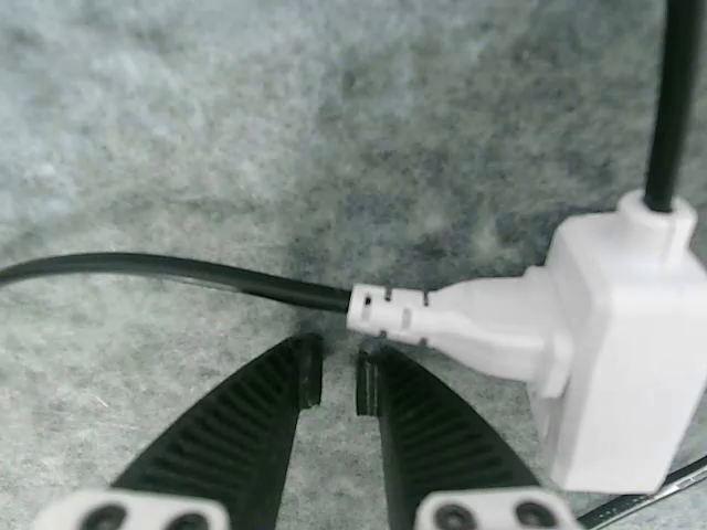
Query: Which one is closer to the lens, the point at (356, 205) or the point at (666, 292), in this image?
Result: the point at (666, 292)
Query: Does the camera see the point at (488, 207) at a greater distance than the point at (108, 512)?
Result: yes
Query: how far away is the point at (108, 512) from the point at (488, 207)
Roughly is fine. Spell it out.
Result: eight centimetres
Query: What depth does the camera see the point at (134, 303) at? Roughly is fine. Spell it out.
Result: eleven centimetres
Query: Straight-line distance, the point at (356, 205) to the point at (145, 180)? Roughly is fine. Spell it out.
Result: four centimetres
